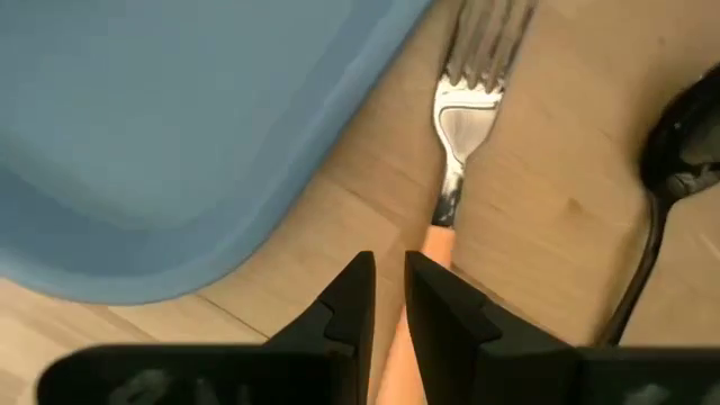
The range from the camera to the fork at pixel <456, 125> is 12.9 centimeters.
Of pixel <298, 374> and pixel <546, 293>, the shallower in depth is pixel <298, 374>.
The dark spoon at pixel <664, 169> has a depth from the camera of 12.5 centimeters.
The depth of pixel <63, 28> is 12.5 centimeters.
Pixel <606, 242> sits 13.8 centimeters from the camera.
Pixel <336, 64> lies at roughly 12.2 centimeters from the camera.
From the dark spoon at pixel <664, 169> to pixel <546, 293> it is 6.0 centimeters.
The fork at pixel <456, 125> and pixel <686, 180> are 8.2 centimeters apart.
